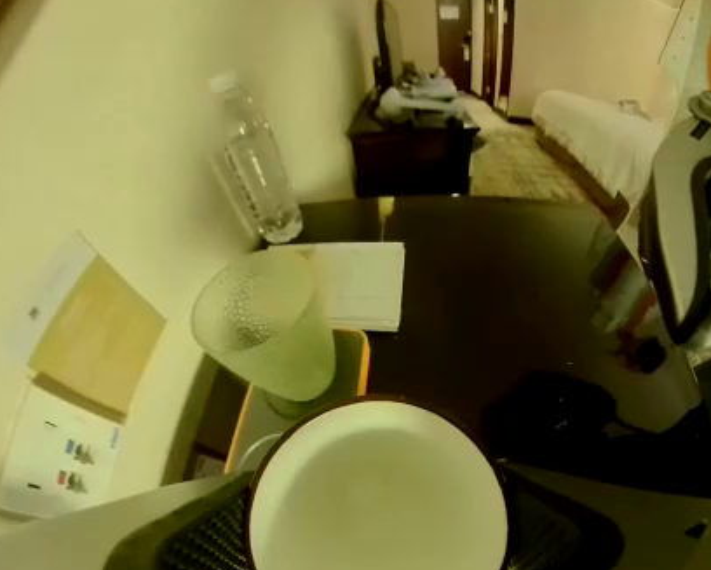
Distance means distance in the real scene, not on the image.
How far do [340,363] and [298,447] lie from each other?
123 millimetres

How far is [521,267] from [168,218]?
38.8 centimetres

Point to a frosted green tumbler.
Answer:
[265,325]

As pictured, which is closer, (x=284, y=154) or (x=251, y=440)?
(x=251, y=440)

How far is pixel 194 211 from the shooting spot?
0.921 ft

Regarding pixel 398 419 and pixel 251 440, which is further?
pixel 251 440

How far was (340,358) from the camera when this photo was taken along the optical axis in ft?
0.707

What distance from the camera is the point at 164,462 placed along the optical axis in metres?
0.191

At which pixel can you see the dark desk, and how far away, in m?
(518,300), 0.249 m

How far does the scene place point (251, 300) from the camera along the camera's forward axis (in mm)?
175

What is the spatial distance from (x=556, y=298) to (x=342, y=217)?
307mm

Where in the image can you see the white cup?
(379, 527)

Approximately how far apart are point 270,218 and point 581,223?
44.6 cm

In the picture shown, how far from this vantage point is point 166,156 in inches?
9.41

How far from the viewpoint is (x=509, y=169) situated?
2.033 meters

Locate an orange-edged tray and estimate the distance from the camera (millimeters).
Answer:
(352, 356), 215 millimeters

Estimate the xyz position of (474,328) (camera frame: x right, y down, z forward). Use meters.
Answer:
(0.114, 0.039, 0.236)

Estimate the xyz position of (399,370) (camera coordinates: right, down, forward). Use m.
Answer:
(0.039, 0.074, 0.219)

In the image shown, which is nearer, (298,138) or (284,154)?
(284,154)

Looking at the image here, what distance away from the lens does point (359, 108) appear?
50.10 inches

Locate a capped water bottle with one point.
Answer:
[258,161]

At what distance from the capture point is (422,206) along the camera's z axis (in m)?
0.394
